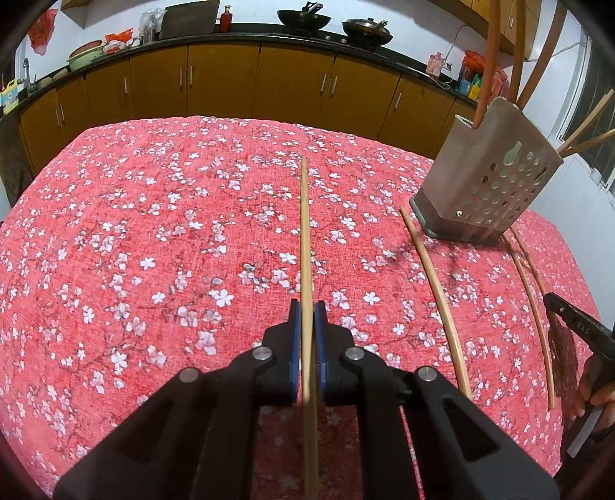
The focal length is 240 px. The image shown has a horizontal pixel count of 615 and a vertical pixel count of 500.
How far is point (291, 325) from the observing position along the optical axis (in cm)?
9.7

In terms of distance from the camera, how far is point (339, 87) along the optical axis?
1021 mm

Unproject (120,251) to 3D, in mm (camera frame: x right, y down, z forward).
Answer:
(-127, 1, 125)

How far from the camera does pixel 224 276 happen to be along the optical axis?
13.3 centimetres

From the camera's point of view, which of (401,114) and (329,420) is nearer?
(329,420)

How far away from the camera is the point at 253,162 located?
0.21 meters

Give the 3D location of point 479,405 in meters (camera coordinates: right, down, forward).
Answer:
(0.118, 0.105, 0.102)

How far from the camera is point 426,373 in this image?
2.56 inches

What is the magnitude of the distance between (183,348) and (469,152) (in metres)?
0.23

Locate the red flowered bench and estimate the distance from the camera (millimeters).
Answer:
(134,250), 128 millimeters

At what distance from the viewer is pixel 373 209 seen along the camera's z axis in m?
0.20

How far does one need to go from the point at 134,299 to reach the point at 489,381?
0.24 m

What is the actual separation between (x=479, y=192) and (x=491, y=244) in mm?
102

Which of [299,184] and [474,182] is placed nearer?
[474,182]

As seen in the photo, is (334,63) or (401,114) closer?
(334,63)

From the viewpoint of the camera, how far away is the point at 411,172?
273 mm

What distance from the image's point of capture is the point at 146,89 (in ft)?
2.77

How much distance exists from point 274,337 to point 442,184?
0.18m
